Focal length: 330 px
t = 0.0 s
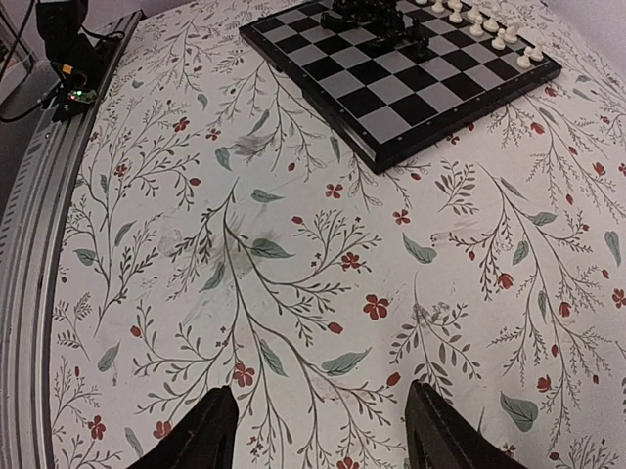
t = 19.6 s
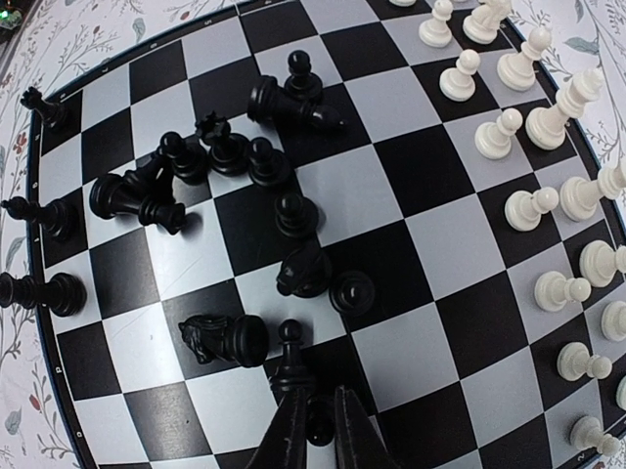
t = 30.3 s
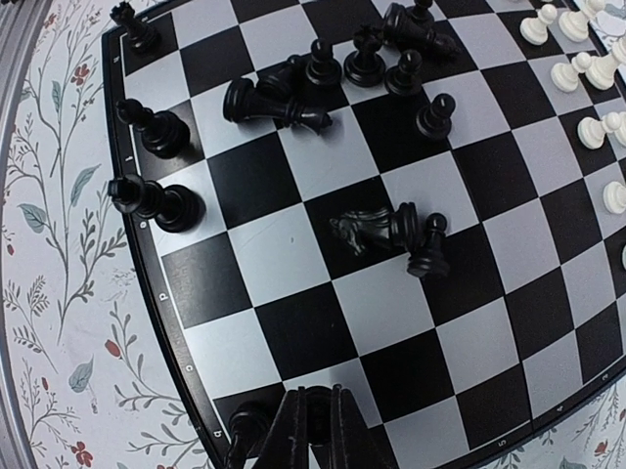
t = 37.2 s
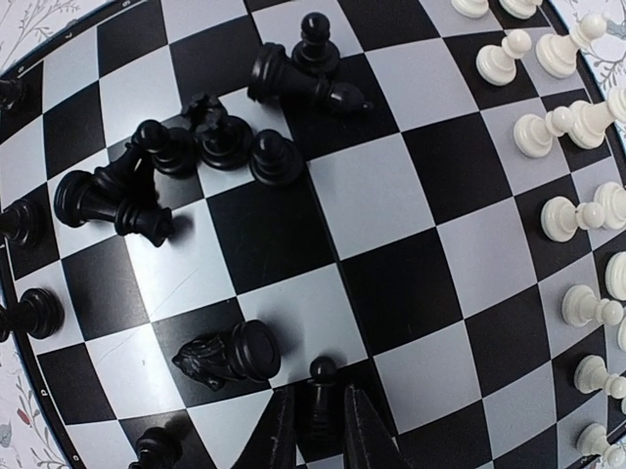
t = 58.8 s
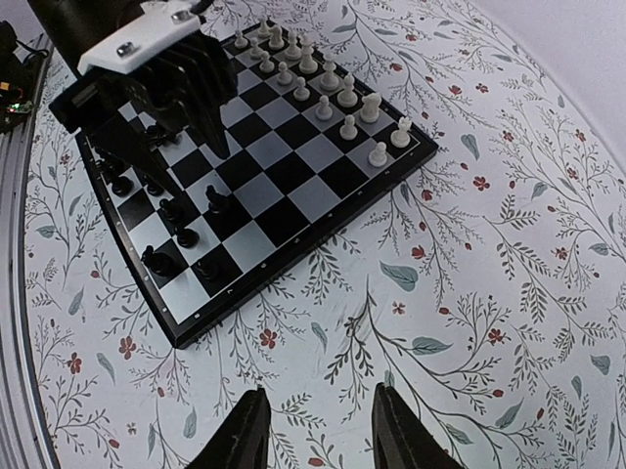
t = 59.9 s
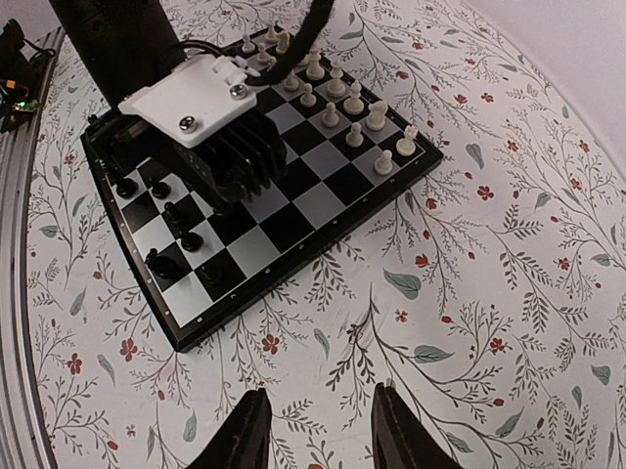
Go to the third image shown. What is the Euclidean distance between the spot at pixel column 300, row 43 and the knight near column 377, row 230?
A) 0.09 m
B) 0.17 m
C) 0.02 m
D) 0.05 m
A
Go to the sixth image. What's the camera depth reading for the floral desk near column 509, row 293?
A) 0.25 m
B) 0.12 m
A
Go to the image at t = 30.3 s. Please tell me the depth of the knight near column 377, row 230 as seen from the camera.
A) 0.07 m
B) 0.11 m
B
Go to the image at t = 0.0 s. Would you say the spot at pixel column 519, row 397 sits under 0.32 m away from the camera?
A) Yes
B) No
A
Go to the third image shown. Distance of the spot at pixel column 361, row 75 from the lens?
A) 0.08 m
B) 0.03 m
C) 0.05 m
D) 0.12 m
D
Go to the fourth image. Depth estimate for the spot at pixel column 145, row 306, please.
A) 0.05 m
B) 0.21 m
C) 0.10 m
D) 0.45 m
C
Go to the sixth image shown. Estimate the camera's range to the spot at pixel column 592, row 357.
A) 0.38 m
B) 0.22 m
B
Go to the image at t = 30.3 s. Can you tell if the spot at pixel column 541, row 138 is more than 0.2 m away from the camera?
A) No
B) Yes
A
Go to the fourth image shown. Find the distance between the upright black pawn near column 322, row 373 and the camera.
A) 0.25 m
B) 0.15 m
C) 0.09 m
C
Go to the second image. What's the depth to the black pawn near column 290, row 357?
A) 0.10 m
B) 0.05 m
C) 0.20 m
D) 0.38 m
A
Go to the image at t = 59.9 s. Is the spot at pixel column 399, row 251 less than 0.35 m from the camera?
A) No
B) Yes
B
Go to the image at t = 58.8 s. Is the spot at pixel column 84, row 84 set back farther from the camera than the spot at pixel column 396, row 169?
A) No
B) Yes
A
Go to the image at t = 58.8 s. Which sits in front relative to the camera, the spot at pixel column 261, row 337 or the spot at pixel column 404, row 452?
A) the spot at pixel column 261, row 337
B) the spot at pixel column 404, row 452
B
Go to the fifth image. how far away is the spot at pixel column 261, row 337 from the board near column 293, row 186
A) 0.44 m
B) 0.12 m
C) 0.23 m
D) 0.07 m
B
